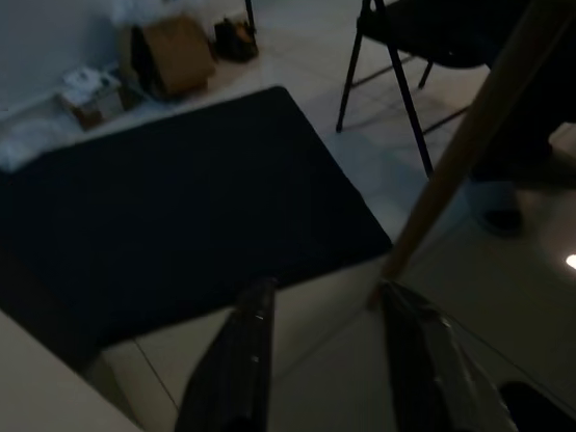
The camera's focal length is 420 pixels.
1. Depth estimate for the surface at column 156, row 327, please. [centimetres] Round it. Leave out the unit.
97
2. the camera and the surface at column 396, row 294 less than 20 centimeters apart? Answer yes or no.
Yes
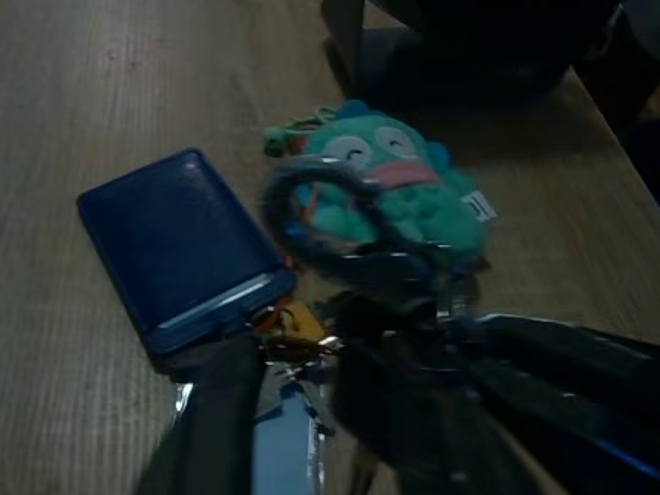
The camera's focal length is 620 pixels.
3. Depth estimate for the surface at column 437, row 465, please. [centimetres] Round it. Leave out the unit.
8
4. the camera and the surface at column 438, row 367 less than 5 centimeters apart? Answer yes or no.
No
